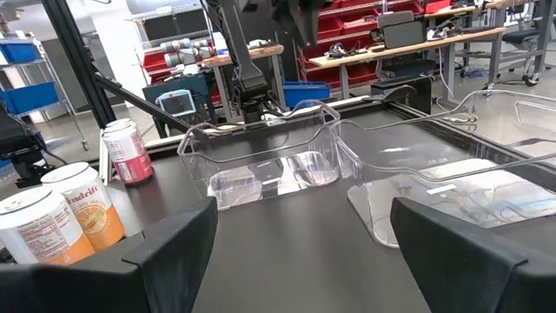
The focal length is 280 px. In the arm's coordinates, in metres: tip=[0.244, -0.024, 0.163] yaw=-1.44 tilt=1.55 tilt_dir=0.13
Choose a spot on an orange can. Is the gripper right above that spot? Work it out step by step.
Orange can: pixel (74, 179)
Going straight down, the gripper lands: below the image
Error right in the image ~ -0.287 m
Error up in the image ~ 0.227 m
Image right, in the arm's axes = (cos(yaw), sin(yaw)) = (cos(-1.44), sin(-1.44)) = (0.130, -0.991)
Image up, in the arm's axes = (-sin(yaw), cos(yaw)) = (0.991, 0.130)
Move = error right * image right + error up * image up = -0.287 * (0.130, -0.991) + 0.227 * (0.991, 0.130) = (0.188, 0.314) m
Goal = tip + move = (0.244, -0.024) + (0.188, 0.314) = (0.432, 0.290) m
Length of the move = sqrt(0.188**2 + 0.314**2) = 0.366 m
Lined up (within 0.02 m)? 0.366 >= 0.02, so no
